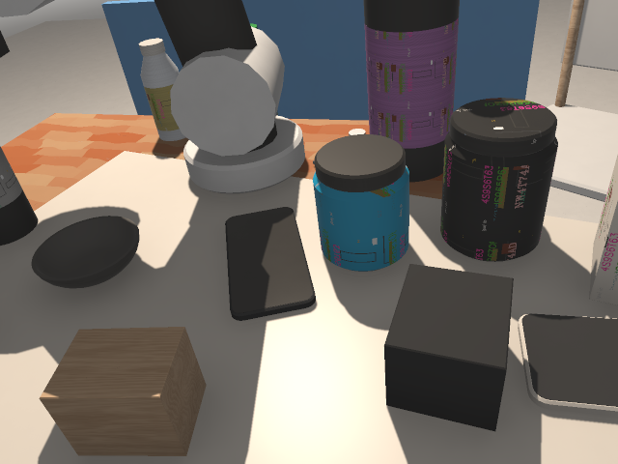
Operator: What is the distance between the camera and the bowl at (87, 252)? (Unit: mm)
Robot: approximately 493 millimeters
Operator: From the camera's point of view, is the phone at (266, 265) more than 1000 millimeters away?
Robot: no
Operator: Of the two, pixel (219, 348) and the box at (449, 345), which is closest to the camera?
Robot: the box at (449, 345)
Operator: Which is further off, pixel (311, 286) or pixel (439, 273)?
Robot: pixel (311, 286)
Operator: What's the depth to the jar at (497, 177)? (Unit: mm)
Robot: approximately 372 millimeters
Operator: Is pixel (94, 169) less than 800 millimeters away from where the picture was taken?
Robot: yes
